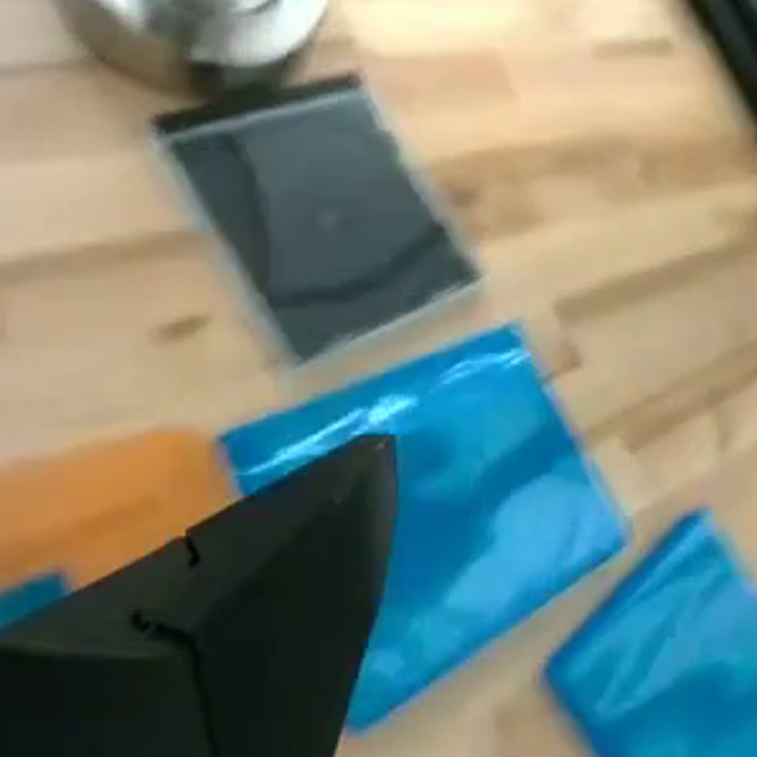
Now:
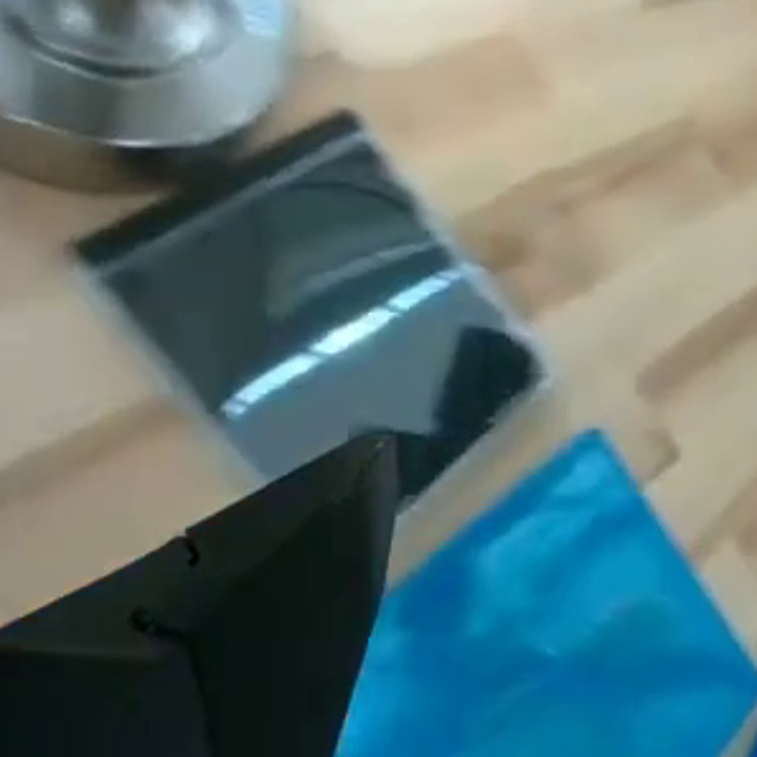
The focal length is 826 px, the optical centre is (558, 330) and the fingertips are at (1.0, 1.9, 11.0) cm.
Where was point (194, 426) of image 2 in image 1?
[216, 252]
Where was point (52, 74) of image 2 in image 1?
[161, 8]
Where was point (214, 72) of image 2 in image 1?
[265, 22]
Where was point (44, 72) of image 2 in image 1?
[157, 6]
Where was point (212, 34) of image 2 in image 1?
out of view
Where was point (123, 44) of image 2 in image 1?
out of view
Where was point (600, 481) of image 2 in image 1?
[511, 364]
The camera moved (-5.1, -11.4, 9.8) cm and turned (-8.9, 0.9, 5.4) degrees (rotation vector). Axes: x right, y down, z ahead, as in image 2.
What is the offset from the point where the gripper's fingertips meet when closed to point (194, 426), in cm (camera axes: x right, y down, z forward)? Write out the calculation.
In image 1: (216, 252)
Lens distortion: small
Corrected for the turn = (216, 252) rotated by (8.9, -0.9, -5.4) degrees = (180, 153)
Disparity in y = 153 - 426 = -273 px
Pixels from centre = 153 - 330 = -177 px
Depth = (focal length × move down - pixels from centre × move ahead) / disparity = (826 × (-11.4) - (-177) × 9.8) / (-273) = (-9416.4 - (-1734.6)) / (-273) = -7681.8 / (-273) = 28.1 cm
Right of the camera = (x - centre x) × depth / focal length = (194 - 558) × 28.1 / 826 = -12.4 cm
Down from the camera = (y - centre y) × depth / focal length = (426 - 330) × 28.1 / 826 = 3.3 cm
From the fingertips = (right, down, depth) - fingertips = (-12.4, 3.3, 28.1) - (1.0, 1.9, 11.0) = (-13.4, 1.4, 17.1) cm
Between the fingers? no
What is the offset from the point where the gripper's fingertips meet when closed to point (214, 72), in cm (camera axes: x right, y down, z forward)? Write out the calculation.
In image 1: (265, 22)
Lens distortion: small
Corrected for the turn = (265, 22) rotated by (8.9, -0.9, -5.4) degrees = (192, -104)
Disparity in y = -104 - 72 = -176 px
Pixels from centre = -104 - 330 = -434 px
Depth = (focal length × move down - pixels from centre × move ahead) / disparity = (826 × (-11.4) - (-434) × 9.8) / (-176) = (-9416.4 - (-4253.2)) / (-176) = -5163.2 / (-176) = 29.3 cm
Right of the camera = (x - centre x) × depth / focal length = (214 - 558) × 29.3 / 826 = -12.2 cm
Down from the camera = (y - centre y) × depth / focal length = (72 - 330) × 29.3 / 826 = -9.2 cm
From the fingertips = (right, down, depth) - fingertips = (-12.2, -9.2, 29.3) - (1.0, 1.9, 11.0) = (-13.2, -11.1, 18.3) cm
Between the fingers? no
